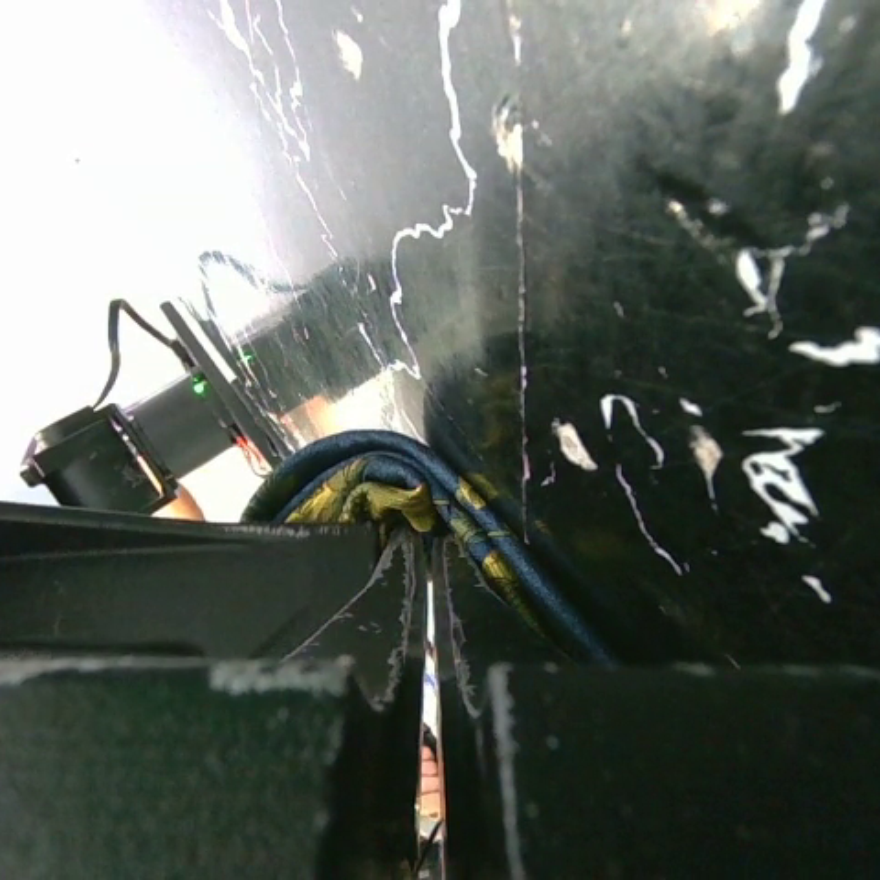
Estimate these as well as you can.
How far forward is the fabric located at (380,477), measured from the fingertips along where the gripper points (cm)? Around 0.5 centimetres.
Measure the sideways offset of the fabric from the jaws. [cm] Left 1.0 centimetres.
